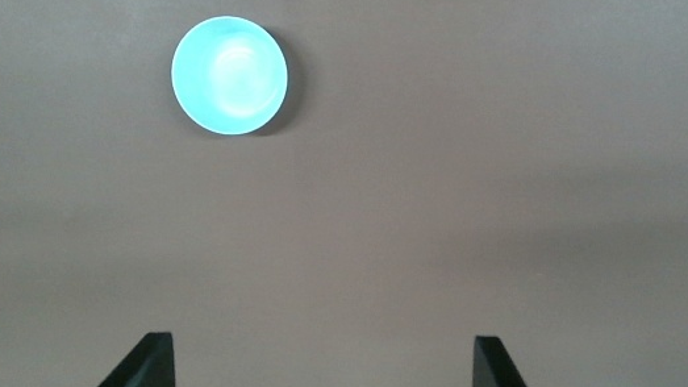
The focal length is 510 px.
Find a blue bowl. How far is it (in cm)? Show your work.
Location: (229, 63)
Endpoints: (187, 33), (272, 118)
Span in the image = sqrt((272 - 187)^2 + (118 - 33)^2) = 120 px
Actual span ≈ 12.1 cm
Depth = focal length * actual span / span in the image = 510 * 12.1 / 120 = 51.4 cm
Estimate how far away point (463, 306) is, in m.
0.60
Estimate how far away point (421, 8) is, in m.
0.54
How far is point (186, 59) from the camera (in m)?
0.53
